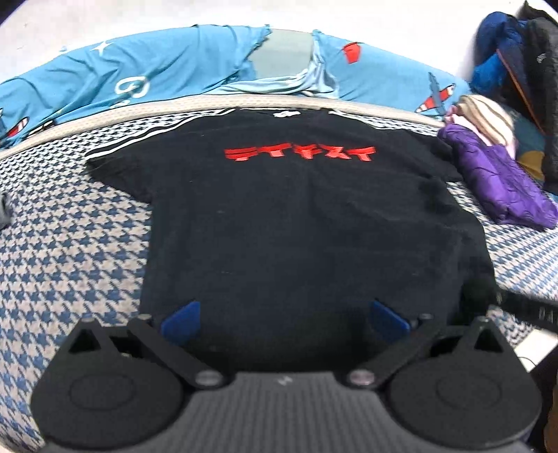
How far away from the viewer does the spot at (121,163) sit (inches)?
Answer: 10.8 inches
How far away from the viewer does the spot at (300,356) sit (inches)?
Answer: 6.2 inches
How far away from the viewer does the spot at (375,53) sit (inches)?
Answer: 18.7 inches
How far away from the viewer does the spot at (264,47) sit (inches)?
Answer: 16.3 inches
